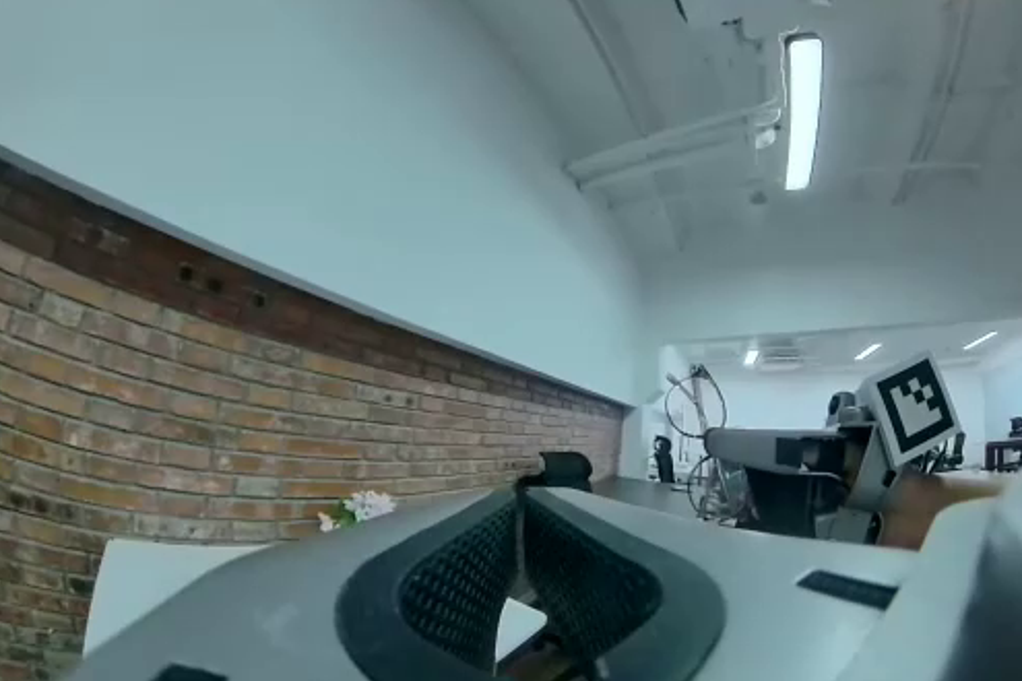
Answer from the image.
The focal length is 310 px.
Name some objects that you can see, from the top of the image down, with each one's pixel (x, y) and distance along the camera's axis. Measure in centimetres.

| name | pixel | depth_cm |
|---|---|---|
| black office chair | [663, 457] | 263.4 |
| black office chair | [560, 469] | 142.0 |
| white flower | [364, 506] | 68.7 |

